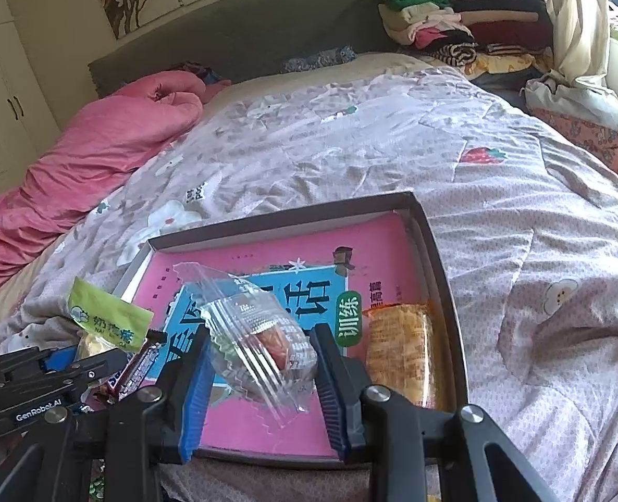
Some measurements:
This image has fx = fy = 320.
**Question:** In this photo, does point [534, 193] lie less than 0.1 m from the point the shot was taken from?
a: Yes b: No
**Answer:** b

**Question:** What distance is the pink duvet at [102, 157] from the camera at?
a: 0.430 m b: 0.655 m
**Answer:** b

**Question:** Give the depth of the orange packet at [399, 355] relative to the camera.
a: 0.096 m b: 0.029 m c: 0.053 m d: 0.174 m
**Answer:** d

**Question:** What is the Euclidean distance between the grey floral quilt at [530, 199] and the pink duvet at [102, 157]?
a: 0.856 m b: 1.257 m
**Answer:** a

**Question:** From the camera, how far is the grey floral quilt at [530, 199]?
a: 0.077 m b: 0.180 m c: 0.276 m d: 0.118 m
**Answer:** c

